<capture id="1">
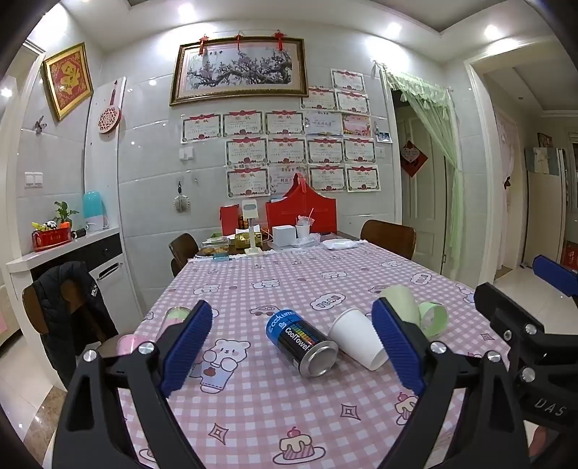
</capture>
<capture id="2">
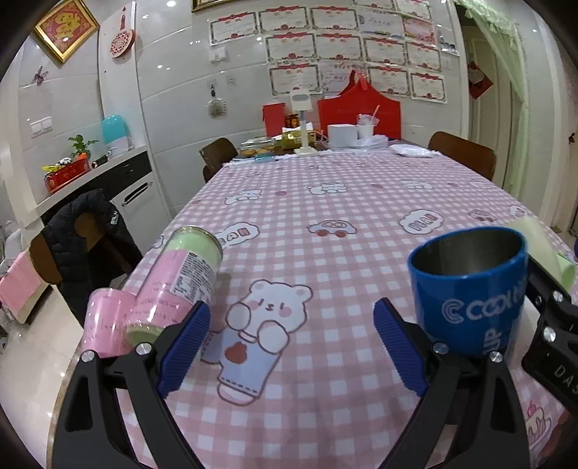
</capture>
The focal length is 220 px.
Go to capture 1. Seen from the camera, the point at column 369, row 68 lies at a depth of 1.356 m.
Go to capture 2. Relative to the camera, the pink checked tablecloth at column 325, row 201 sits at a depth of 0.390 m.
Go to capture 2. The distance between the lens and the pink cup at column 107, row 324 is 0.128 m.
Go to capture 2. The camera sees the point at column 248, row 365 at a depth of 0.157 m.
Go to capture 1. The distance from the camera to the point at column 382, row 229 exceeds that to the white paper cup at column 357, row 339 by 0.833 m.
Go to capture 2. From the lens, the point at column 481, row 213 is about 0.305 m away.
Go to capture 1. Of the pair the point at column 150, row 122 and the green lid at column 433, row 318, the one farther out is the point at column 150, row 122.
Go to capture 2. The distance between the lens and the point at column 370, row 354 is 0.154 m.
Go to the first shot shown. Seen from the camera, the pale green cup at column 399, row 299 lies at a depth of 0.336 m.
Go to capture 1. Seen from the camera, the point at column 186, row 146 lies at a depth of 1.254 m.
